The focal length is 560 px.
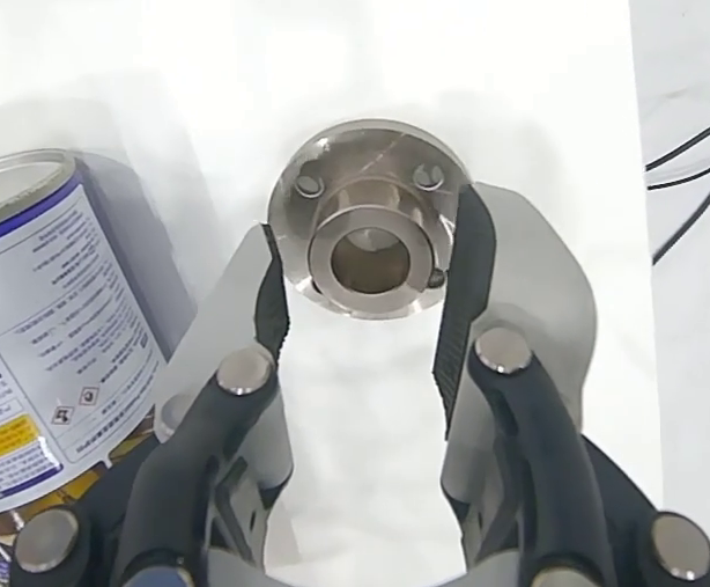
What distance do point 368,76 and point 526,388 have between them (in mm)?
83

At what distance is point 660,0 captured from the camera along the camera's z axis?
0.581m

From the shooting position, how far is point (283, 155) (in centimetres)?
14.2

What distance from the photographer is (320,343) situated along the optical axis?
17.9 centimetres

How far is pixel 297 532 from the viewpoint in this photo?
0.766ft

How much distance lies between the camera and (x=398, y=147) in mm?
129

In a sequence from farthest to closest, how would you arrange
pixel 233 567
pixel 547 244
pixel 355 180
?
pixel 355 180
pixel 547 244
pixel 233 567

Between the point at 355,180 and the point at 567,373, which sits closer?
the point at 567,373

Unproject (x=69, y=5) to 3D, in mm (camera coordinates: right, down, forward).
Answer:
(-67, -65, 124)

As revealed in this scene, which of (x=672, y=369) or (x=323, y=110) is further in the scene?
(x=672, y=369)

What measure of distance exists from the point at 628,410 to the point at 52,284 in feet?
0.554

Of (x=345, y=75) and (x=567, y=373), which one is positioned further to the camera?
(x=345, y=75)

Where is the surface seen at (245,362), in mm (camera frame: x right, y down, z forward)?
(-16, 11, 89)

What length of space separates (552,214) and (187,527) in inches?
4.47

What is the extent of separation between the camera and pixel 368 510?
22.2 centimetres

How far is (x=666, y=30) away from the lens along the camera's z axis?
0.599 metres

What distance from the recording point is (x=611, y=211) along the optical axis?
5.65 inches

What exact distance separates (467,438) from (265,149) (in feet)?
0.291

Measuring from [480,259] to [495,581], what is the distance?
49 millimetres

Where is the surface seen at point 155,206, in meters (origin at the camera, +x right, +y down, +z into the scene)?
(-0.054, -0.022, 0.153)

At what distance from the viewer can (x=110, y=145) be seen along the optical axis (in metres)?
0.144

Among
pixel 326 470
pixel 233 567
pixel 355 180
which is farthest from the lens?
pixel 326 470

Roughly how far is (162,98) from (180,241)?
0.134 ft
